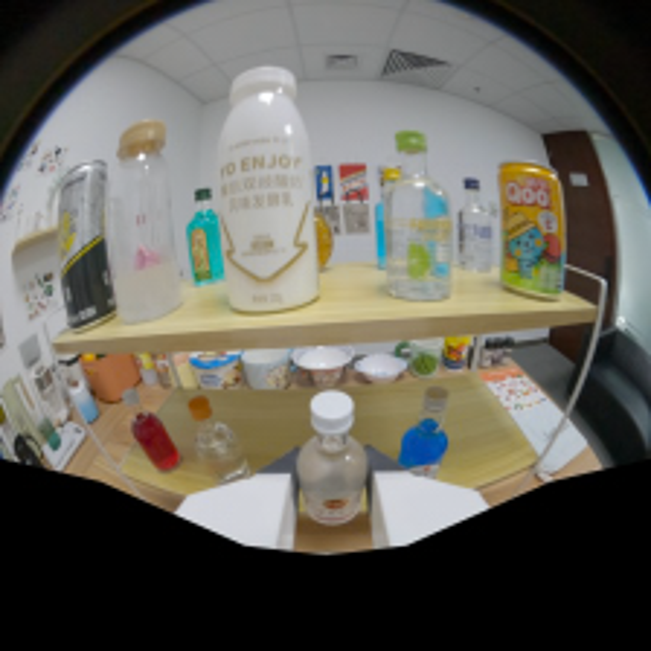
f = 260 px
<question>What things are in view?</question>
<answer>There are several bottles, drink cans, bowls, a wooden shelf and some posters on the wall.</answer>
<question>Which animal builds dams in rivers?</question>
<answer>The beaver</answer>
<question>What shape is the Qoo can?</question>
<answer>The Qoo can is a cylinder.</answer>
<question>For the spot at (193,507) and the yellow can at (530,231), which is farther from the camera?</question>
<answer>the yellow can at (530,231)</answer>
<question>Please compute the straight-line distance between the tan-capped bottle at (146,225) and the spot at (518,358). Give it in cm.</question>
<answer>around 270.3 centimetres</answer>
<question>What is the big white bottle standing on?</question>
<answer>It is standing on a light wooden shelf.</answer>
